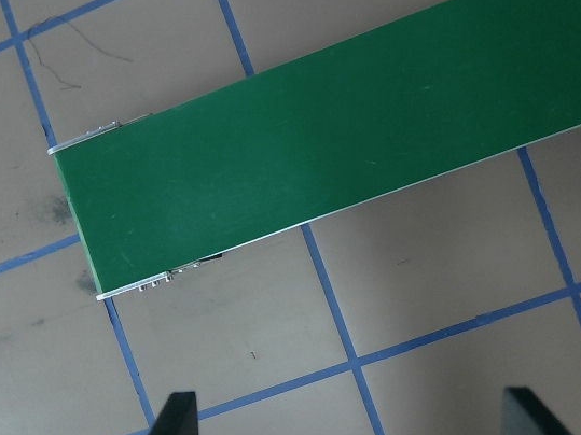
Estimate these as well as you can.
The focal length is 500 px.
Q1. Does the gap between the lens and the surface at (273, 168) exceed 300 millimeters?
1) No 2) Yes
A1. 2

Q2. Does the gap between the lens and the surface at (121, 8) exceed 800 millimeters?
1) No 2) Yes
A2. 1

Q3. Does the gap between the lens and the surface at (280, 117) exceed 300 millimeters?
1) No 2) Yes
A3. 2

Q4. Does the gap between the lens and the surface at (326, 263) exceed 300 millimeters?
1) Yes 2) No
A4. 1

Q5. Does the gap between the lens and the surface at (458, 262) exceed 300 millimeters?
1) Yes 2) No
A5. 1

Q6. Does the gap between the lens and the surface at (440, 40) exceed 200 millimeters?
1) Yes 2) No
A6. 1

